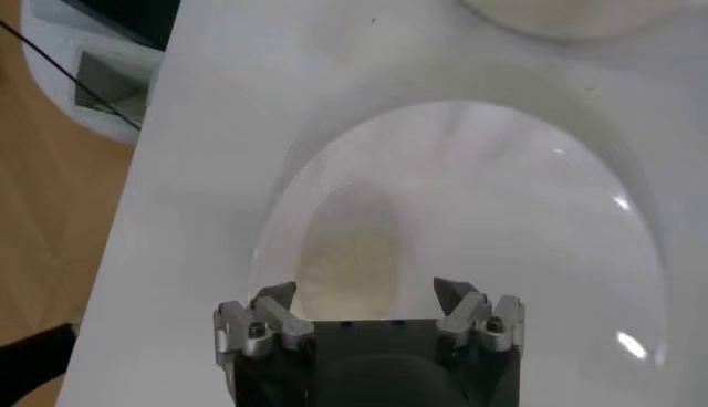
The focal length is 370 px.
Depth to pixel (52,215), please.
Approximately 108.9 centimetres.
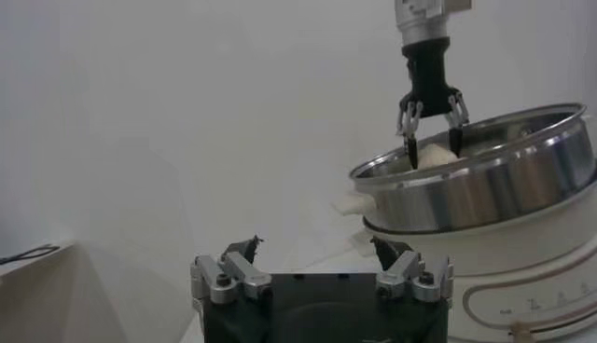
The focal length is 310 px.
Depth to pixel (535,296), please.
Approximately 29.7 centimetres.
